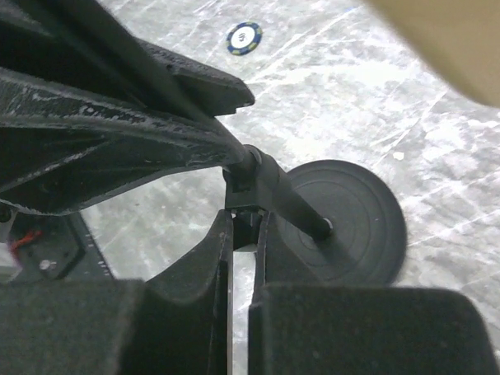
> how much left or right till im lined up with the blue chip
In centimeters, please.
Left 1.6 cm.
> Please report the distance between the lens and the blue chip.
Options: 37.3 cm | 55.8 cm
37.3 cm
